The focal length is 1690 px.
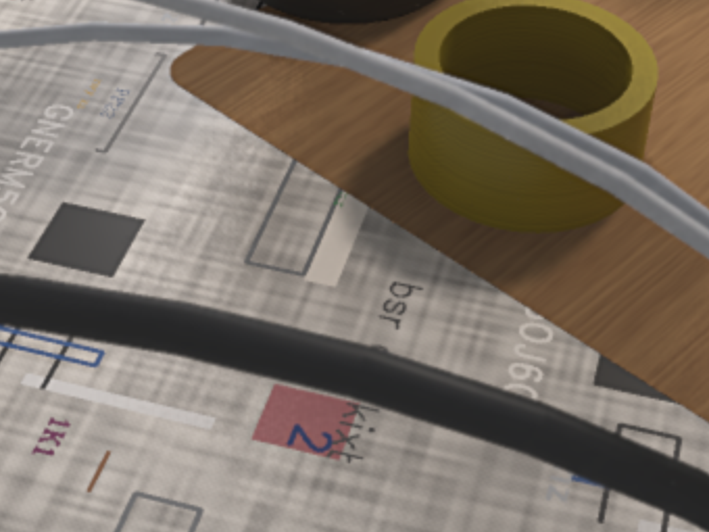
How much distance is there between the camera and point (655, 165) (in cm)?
69.0

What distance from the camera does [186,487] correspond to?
56.3 cm

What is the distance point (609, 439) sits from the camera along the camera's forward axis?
9.23 inches

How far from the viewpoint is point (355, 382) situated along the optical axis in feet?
0.748

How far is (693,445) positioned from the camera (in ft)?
1.914

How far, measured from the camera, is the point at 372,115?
70.8 cm
